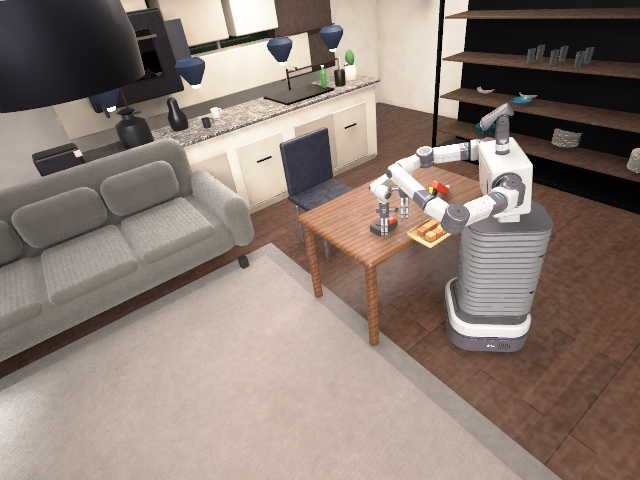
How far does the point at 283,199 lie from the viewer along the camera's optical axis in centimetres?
441.4

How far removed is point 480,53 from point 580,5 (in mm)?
1030

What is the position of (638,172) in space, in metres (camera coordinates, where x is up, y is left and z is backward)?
(0.605, -2.857, -3.365)

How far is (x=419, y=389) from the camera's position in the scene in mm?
2250

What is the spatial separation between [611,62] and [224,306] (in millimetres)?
4046

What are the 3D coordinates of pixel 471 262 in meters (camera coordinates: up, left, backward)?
(-0.129, -0.865, -2.143)

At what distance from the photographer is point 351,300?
294.7 cm

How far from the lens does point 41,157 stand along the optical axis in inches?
118.32

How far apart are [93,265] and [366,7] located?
568.7cm

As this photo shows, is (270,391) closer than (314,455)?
No

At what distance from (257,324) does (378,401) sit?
3.508 feet

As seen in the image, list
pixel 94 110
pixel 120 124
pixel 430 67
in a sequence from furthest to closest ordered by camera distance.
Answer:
pixel 430 67 > pixel 94 110 > pixel 120 124

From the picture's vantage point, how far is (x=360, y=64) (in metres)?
6.466

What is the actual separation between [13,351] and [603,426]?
3.592 m

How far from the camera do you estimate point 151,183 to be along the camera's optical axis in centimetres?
324.2

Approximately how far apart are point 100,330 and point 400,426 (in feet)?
7.843

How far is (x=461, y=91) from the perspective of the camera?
461.8 centimetres

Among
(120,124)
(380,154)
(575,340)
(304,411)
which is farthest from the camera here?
(380,154)

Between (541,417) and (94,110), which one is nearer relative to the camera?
(541,417)

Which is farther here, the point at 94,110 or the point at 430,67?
the point at 430,67

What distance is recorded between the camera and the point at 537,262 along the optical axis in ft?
6.778

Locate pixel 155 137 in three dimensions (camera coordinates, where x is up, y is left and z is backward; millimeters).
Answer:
(1004, 1611, -3674)

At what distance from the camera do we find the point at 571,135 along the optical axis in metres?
3.859
